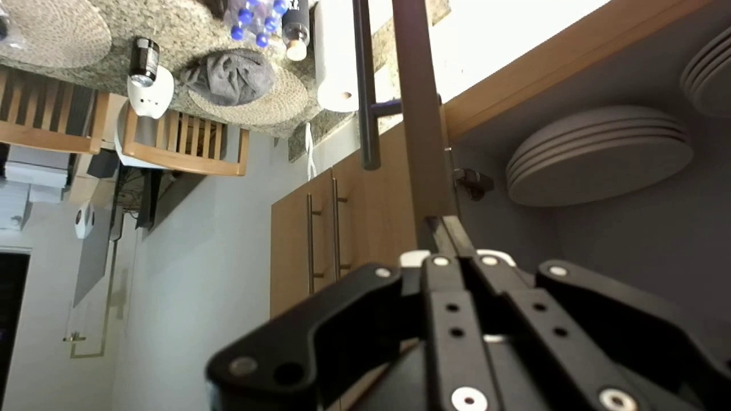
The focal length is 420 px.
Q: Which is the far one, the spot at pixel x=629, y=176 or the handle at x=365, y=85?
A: the spot at pixel x=629, y=176
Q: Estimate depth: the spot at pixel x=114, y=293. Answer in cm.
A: 365.7 centimetres
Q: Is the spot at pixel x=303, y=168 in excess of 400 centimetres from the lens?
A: nope
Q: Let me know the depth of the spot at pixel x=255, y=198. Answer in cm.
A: 192.0 centimetres
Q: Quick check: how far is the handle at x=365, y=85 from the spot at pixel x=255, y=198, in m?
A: 1.743 metres
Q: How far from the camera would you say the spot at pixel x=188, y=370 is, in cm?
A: 225.2 centimetres
